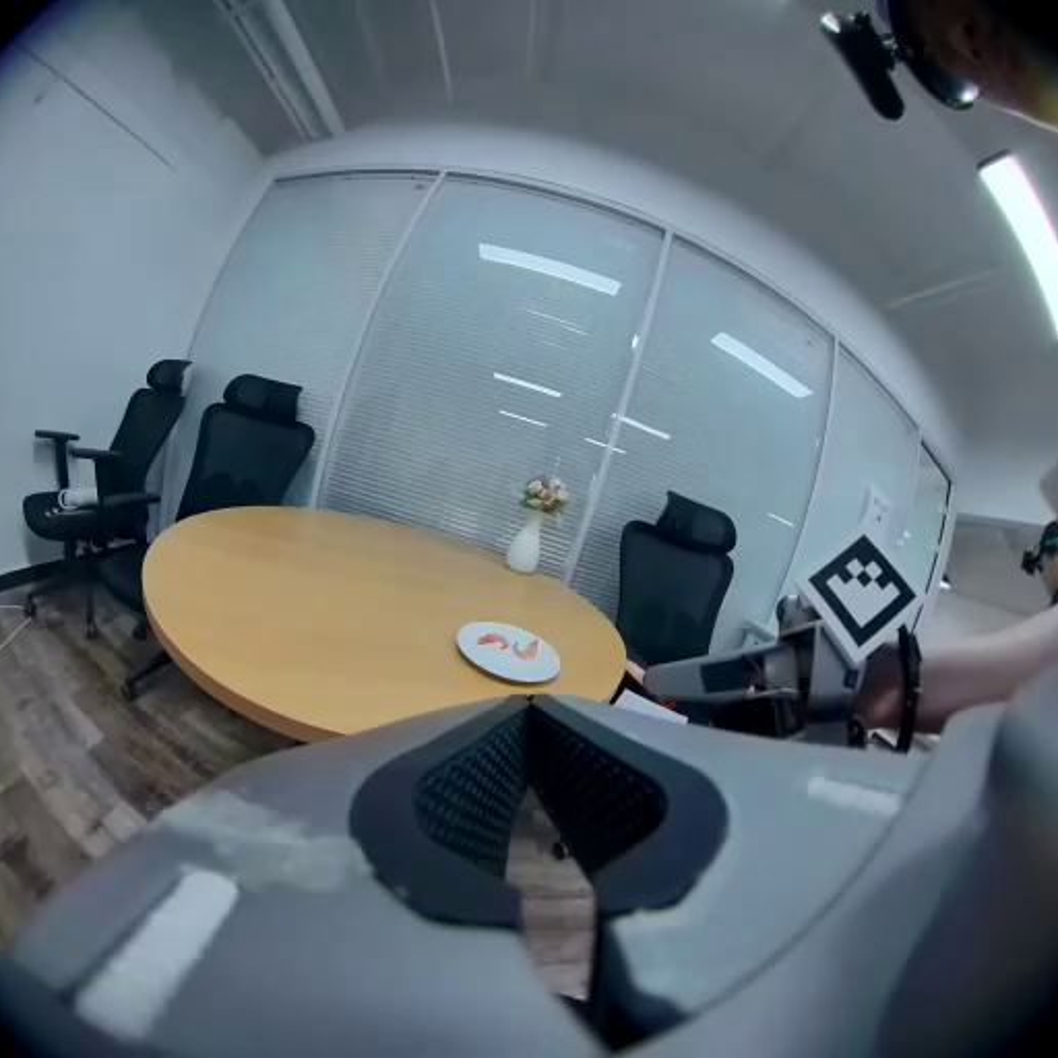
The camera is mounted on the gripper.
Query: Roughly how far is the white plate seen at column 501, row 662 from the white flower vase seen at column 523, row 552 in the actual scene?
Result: 0.565 meters
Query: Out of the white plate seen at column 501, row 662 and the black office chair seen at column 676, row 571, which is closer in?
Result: The white plate
